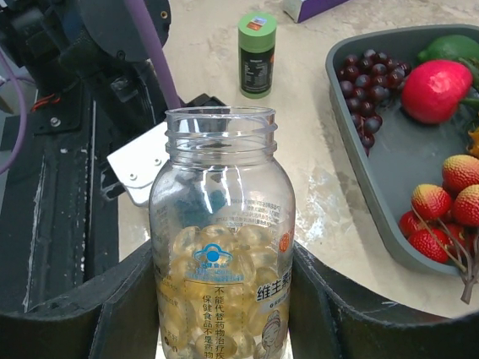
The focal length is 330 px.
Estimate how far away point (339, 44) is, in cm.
46.0
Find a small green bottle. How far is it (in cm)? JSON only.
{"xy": [256, 26], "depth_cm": 41.7}
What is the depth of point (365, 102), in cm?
43.7
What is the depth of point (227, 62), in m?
0.542
